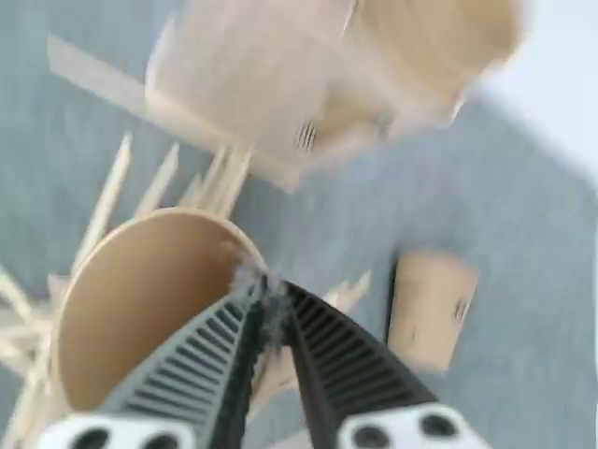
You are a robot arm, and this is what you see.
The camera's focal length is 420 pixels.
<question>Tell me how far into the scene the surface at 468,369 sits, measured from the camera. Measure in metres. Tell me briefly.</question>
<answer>From the lens, the surface at 468,369 is about 0.449 metres away.</answer>
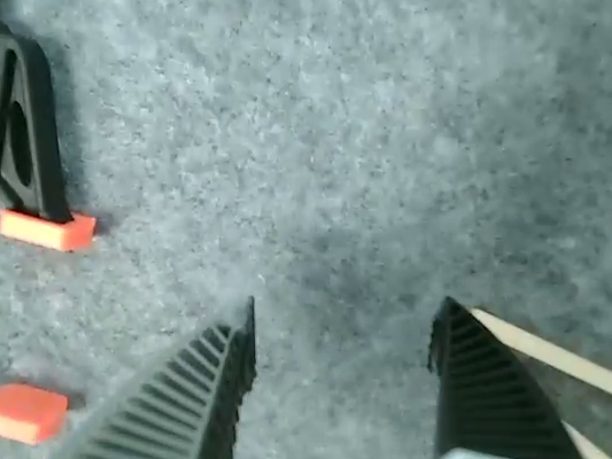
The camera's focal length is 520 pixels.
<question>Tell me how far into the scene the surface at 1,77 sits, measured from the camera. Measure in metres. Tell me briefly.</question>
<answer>From the lens, the surface at 1,77 is about 0.121 metres away.</answer>
